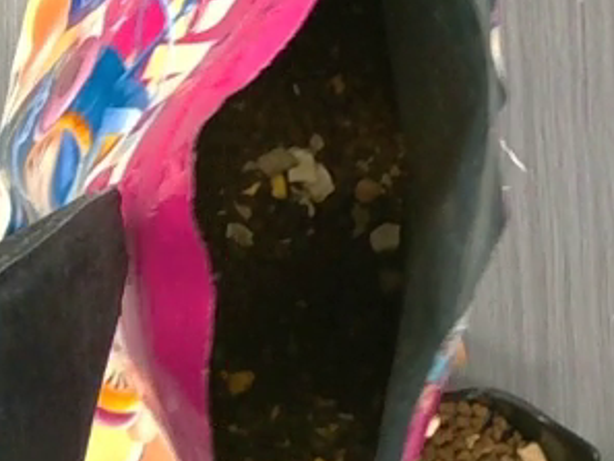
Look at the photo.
### how far away is the surface at (21, 346) from the surface at (575, 127)
approximately 45.4 centimeters

### Could you estimate how far the surface at (21, 346) is from the camera?
approximately 11.5 centimeters

### What distance is the surface at (180, 46) from the camera at?
approximately 19.6 centimeters

### Find which of the surface at (542, 263) and the surface at (172, 201) lies farther from the camera.
the surface at (542, 263)

### How far does the surface at (486, 306) lie from the point of view of this shot?
approximately 50.0 centimeters

### Can you tell if the surface at (575, 127) is more than 100 centimeters away from the camera?
no

### Can you tell how far the surface at (604, 381) is from the camera?
approximately 51.5 centimeters

